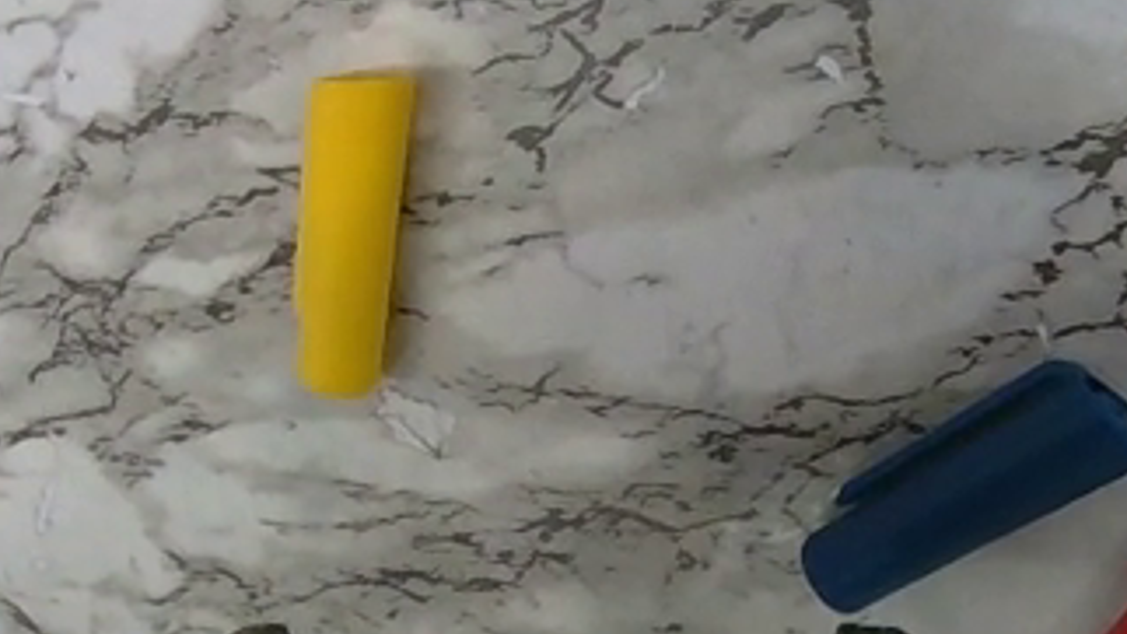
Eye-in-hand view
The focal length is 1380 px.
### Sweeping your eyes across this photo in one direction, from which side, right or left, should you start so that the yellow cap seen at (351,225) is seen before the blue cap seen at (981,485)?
Left.

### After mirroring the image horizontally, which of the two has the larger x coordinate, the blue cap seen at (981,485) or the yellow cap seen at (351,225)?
The yellow cap.

